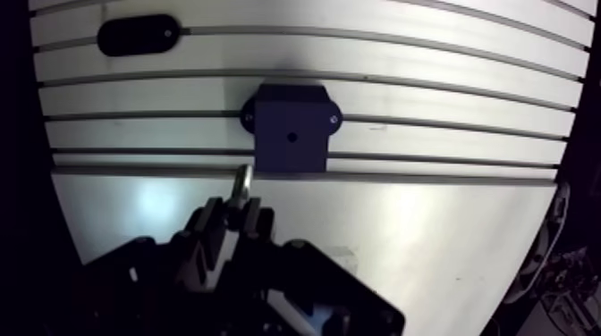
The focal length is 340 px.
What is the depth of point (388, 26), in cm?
35.0
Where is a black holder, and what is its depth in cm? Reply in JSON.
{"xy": [291, 115], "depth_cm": 32.8}
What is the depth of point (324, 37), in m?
0.36
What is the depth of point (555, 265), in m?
1.85
